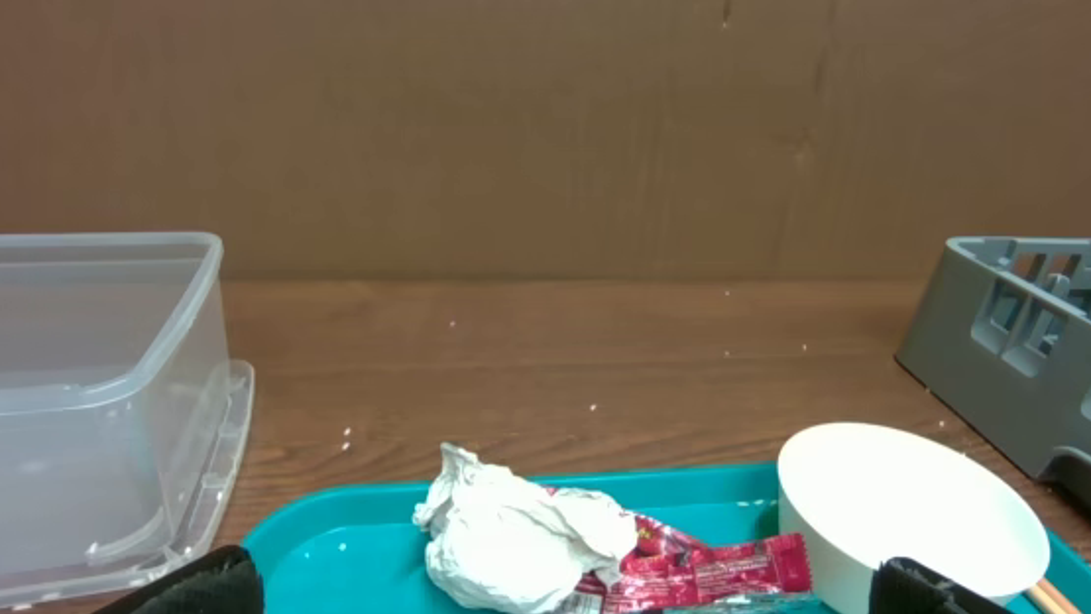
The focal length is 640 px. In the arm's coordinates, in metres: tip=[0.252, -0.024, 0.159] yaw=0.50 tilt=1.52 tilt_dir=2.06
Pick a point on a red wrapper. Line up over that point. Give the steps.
Red wrapper: at (690, 581)
Spot straight below the gripper: below the picture
Gap right in the picture ≈ 0.066 m
Gap up in the picture ≈ 0.130 m
Picture right, in the arm's axes = (cos(yaw), sin(yaw)) = (cos(0.50), sin(0.50)) = (0.878, 0.479)
Picture up, in the arm's axes = (-sin(yaw), cos(yaw)) = (-0.479, 0.878)
Move = gap right × picture right + gap up × picture up = 0.066 × (0.878, 0.479) + 0.130 × (-0.479, 0.878) = (-0.004, 0.146) m
Target = tip + move = (0.252, -0.024) + (-0.004, 0.146) = (0.248, 0.122) m
Distance to move = √((-0.004)² + 0.146²) = 0.146 m
Already lined up (within 0.02 m)? 0.146 ≥ 0.02, so no
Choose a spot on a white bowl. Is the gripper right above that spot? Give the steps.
White bowl: at (887, 494)
Spot straight below the gripper: below the picture
Gap right in the picture ≈ 0.169 m
Gap up in the picture ≈ 0.174 m
Picture right, in the arm's axes = (cos(yaw), sin(yaw)) = (cos(0.50), sin(0.50)) = (0.878, 0.479)
Picture up, in the arm's axes = (-sin(yaw), cos(yaw)) = (-0.479, 0.878)
Move = gap right × picture right + gap up × picture up = 0.169 × (0.878, 0.479) + 0.174 × (-0.479, 0.878) = (0.065, 0.234) m
Target = tip + move = (0.252, -0.024) + (0.065, 0.234) = (0.317, 0.210) m
Distance to move = √(0.065² + 0.234²) = 0.243 m
Lined up (within 0.02 m)? 0.243 ≥ 0.02, so no
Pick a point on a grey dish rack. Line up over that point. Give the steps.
Grey dish rack: at (1048, 345)
Spot straight below the gripper: below the picture
Gap right in the picture ≈ 0.319 m
Gap up in the picture ≈ 0.293 m
Picture right, in the arm's axes = (cos(yaw), sin(yaw)) = (cos(0.50), sin(0.50)) = (0.878, 0.479)
Picture up, in the arm's axes = (-sin(yaw), cos(yaw)) = (-0.479, 0.878)
Move = gap right × picture right + gap up × picture up = 0.319 × (0.878, 0.479) + 0.293 × (-0.479, 0.878) = (0.140, 0.410) m
Target = tip + move = (0.252, -0.024) + (0.140, 0.410) = (0.392, 0.386) m
Distance to move = √(0.140² + 0.410²) = 0.433 m
Already lined up (within 0.02 m)? 0.433 ≥ 0.02, so no
